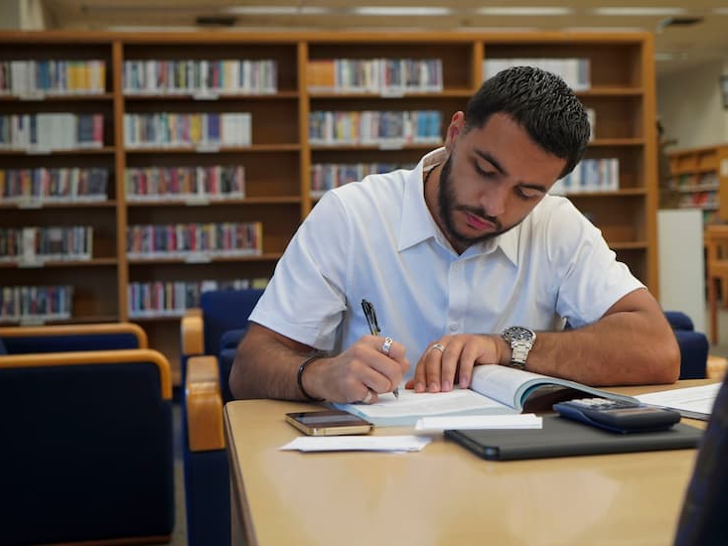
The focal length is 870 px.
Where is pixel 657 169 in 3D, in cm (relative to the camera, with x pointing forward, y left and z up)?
(675, -228, 80)

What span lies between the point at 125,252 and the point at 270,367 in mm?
4505

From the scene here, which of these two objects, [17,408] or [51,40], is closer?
[17,408]

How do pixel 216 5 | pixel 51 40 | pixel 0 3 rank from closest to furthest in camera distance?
pixel 51 40, pixel 0 3, pixel 216 5

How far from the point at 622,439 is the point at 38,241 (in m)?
5.42

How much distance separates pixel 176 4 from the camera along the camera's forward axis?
9573 mm

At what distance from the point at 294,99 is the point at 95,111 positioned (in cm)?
134

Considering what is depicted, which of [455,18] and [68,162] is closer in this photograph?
[68,162]

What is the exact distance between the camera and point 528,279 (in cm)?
177

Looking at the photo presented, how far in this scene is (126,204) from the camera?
19.0 feet

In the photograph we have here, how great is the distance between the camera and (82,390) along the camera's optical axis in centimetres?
269

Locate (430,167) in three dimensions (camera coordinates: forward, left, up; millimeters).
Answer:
(1847, -141, 224)

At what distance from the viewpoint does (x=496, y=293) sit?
68.6 inches

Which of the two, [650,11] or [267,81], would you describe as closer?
[267,81]

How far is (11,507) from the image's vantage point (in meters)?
2.65

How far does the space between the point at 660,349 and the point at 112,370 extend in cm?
175

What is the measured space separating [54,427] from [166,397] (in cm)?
34

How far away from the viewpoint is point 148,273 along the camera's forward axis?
6.02 meters

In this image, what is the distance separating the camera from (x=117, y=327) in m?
3.56

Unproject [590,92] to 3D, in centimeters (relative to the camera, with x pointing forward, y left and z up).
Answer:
(610, -158, 126)

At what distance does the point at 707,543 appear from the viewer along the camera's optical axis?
37cm

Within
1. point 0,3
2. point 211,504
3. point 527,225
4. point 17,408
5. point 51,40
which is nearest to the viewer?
point 527,225

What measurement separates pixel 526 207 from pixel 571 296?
0.81ft
